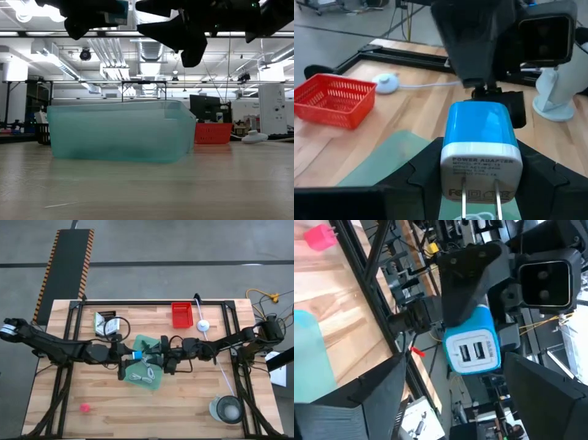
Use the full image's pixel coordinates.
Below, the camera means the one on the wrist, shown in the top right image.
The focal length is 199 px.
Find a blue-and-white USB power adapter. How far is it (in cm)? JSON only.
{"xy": [480, 144], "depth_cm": 7.3}
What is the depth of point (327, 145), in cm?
37.5
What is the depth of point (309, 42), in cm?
257.8
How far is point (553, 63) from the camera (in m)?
0.194
